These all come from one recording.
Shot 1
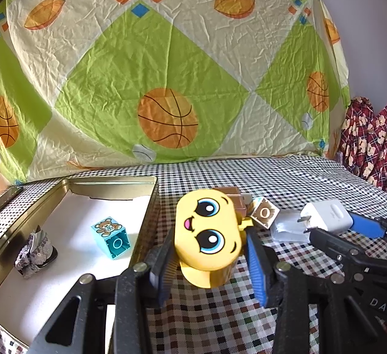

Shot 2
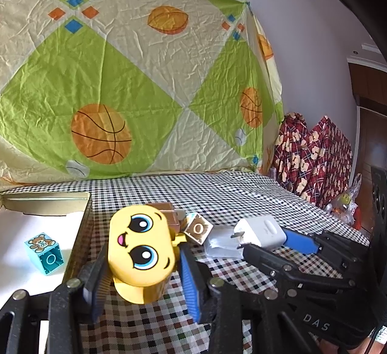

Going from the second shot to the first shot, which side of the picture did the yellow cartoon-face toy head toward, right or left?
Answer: right
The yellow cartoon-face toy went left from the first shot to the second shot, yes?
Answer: yes
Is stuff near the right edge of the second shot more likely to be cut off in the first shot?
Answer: yes
